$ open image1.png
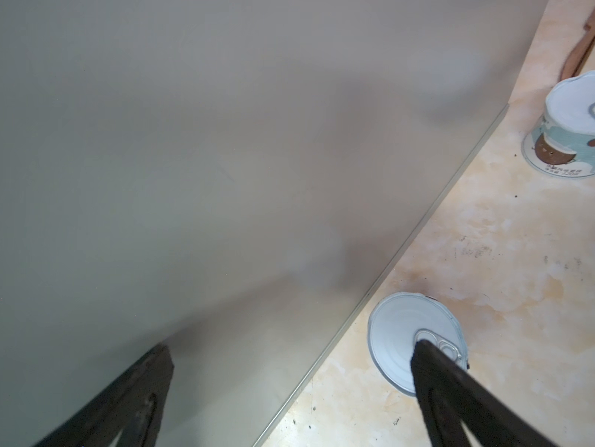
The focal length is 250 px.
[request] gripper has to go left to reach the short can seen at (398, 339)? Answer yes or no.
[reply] no
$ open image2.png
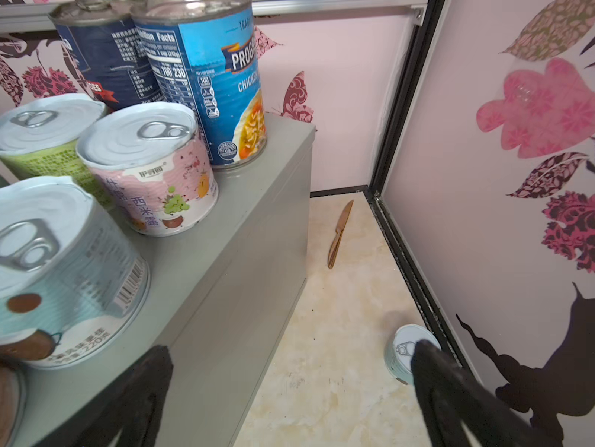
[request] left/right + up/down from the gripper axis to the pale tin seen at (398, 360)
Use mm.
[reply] 175 to the right, 282 down
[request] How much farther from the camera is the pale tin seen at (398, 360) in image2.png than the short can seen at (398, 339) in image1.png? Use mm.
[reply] 181
